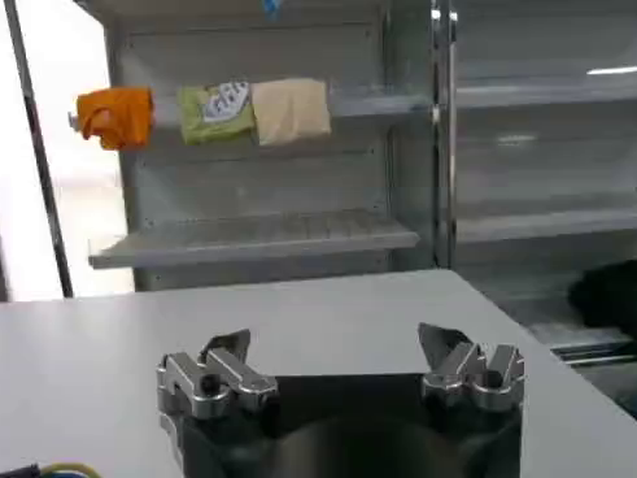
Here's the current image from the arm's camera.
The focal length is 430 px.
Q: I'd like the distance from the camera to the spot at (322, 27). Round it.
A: Roughly 1.45 m.
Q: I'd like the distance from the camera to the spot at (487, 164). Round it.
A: Roughly 1.53 m.
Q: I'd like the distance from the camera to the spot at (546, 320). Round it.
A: Roughly 1.38 m.
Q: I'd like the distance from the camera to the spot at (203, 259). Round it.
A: Roughly 1.17 m.
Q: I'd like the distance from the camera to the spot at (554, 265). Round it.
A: Roughly 1.58 m.
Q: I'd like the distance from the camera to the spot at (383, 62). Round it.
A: Roughly 1.47 m.
